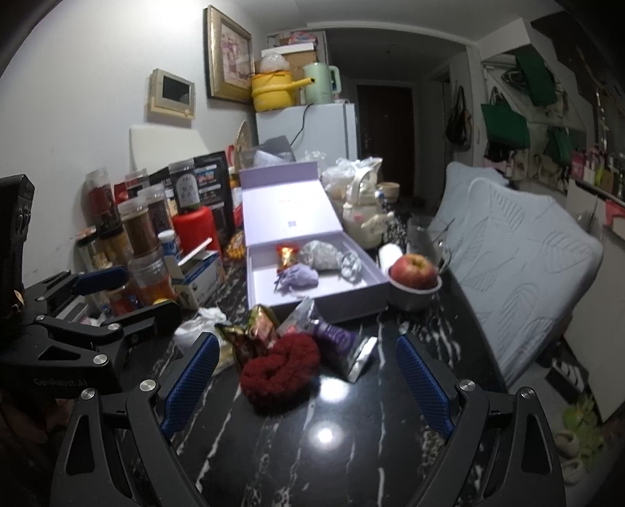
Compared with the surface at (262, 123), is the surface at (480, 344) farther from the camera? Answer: Nope
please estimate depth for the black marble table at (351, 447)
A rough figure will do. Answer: Roughly 20 centimeters
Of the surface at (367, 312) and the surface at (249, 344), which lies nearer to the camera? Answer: The surface at (249, 344)
